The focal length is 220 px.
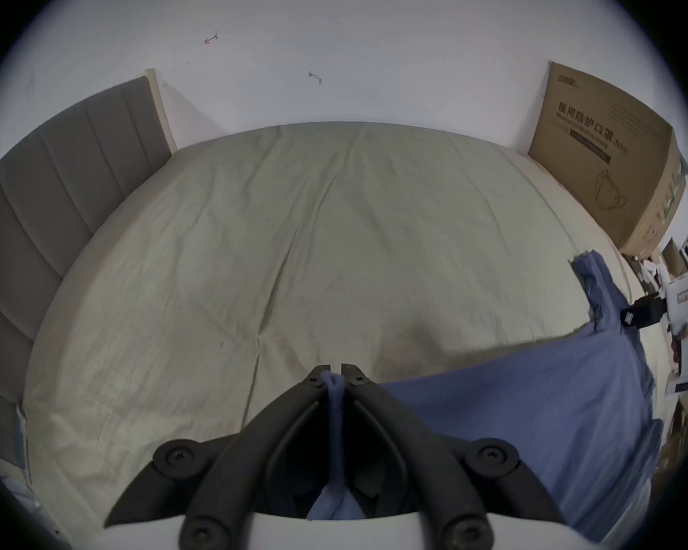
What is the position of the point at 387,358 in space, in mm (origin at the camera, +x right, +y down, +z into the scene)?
(35, 66, 166)

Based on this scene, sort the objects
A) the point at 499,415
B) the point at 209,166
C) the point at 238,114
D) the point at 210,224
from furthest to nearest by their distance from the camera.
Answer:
1. the point at 238,114
2. the point at 209,166
3. the point at 210,224
4. the point at 499,415

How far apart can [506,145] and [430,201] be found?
0.799 meters

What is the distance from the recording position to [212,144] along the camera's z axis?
0.564 m

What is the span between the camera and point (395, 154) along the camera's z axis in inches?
16.77

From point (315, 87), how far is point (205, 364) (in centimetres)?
79.3

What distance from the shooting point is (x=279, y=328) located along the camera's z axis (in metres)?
0.180

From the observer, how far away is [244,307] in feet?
0.632

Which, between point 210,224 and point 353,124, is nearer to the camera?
point 210,224

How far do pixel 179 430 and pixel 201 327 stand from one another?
99mm

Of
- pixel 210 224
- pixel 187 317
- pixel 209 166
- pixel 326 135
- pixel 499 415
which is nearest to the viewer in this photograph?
pixel 499 415

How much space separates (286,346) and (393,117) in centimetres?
79.8

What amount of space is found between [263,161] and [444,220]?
368 mm

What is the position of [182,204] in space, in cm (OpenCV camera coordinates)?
(-29.0, -12.9, 31.8)

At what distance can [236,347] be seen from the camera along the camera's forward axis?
16.7cm

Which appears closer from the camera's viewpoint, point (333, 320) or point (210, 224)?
point (333, 320)

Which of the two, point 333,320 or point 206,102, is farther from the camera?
point 206,102

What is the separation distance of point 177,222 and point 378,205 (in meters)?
0.312

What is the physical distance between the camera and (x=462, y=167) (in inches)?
16.34

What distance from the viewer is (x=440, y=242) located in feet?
0.822

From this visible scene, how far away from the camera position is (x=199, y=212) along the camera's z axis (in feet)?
0.970

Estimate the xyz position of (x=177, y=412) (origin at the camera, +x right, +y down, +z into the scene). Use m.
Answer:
(-0.137, 0.114, 0.125)

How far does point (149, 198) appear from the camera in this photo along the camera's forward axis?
0.361 meters
